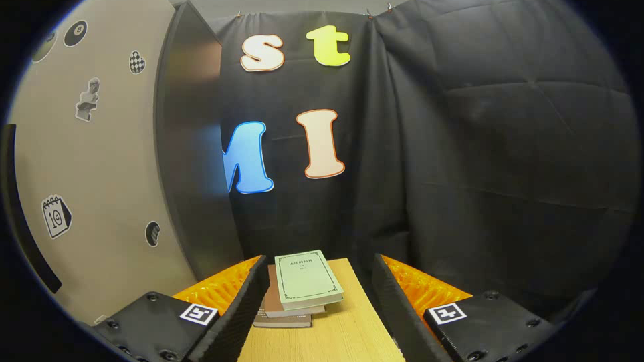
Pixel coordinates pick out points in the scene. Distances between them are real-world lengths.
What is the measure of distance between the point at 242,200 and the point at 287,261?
318mm

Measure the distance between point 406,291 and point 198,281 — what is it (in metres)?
0.43

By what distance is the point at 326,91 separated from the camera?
80.8 cm

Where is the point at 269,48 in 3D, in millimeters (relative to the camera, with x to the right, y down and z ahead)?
(-229, -647, 737)

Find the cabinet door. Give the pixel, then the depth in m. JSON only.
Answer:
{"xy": [189, 146], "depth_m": 0.382}

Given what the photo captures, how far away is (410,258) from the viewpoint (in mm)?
789

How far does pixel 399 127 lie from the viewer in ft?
2.50

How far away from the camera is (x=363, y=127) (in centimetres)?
84.4

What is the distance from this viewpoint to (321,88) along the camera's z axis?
0.80 metres

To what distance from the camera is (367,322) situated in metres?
0.47

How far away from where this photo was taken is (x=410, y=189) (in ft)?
2.44

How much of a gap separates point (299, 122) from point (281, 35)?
496 mm

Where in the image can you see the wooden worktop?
(319, 360)

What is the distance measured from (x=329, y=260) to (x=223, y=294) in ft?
2.92

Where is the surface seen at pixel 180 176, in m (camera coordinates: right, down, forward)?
(-0.267, -0.006, 0.340)

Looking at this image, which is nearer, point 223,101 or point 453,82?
point 453,82

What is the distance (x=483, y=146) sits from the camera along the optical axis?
48.4cm

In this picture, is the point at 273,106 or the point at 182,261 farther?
the point at 273,106

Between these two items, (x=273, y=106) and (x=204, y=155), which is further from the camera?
(x=273, y=106)
